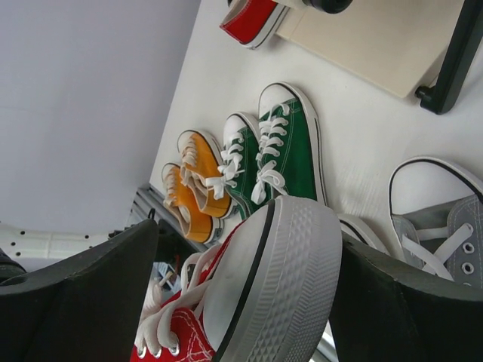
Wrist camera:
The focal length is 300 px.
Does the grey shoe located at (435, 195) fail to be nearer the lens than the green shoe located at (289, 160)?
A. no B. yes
A.

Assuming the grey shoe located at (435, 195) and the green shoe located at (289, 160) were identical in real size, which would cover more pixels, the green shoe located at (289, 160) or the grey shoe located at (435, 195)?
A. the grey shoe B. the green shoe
A.

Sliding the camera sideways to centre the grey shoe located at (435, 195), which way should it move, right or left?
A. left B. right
B.

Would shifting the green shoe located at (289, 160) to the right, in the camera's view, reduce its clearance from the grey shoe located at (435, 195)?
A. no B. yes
B.

